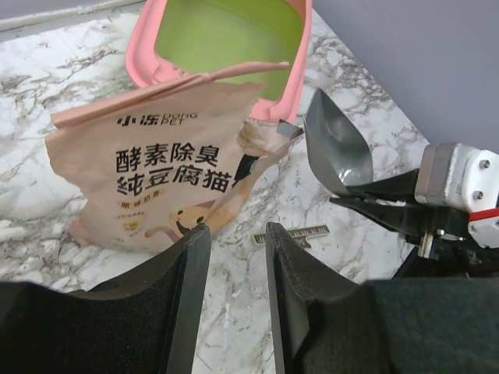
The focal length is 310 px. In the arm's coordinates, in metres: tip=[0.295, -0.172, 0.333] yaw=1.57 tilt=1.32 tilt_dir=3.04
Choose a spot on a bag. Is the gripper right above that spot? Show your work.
Bag: pixel (167, 157)
Where the gripper would land: (166, 295)
Error right in the image ≈ -0.030 m
Error up in the image ≈ 0.106 m
Image right, in the arm's axes = (cos(yaw), sin(yaw)) = (cos(1.57), sin(1.57)) = (0.001, 1.000)
Image up, in the arm's axes = (-sin(yaw), cos(yaw)) = (-1.000, 0.001)
Move = error right × image right + error up × image up = -0.030 × (0.001, 1.000) + 0.106 × (-1.000, 0.001) = (-0.106, -0.030) m
New position = tip + move = (0.295, -0.172) + (-0.106, -0.030) = (0.189, -0.202) m
Distance to move = √((-0.106)² + (-0.030)²) = 0.110 m
Lined up (within 0.02 m)? 0.110 ≥ 0.02, so no
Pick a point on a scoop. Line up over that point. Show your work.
Scoop: pixel (340, 159)
Where the gripper would land: (166, 295)
Error right in the image ≈ 0.148 m
Error up in the image ≈ 0.123 m
Image right, in the arm's axes = (cos(yaw), sin(yaw)) = (cos(1.57), sin(1.57)) = (0.001, 1.000)
Image up, in the arm's axes = (-sin(yaw), cos(yaw)) = (-1.000, 0.001)
Move = error right × image right + error up × image up = 0.148 × (0.001, 1.000) + 0.123 × (-1.000, 0.001) = (-0.123, 0.148) m
New position = tip + move = (0.295, -0.172) + (-0.123, 0.148) = (0.172, -0.024) m
Distance to move = √((-0.123)² + 0.148²) = 0.192 m
Lined up before the move (within 0.02 m)? 0.192 ≥ 0.02, so no
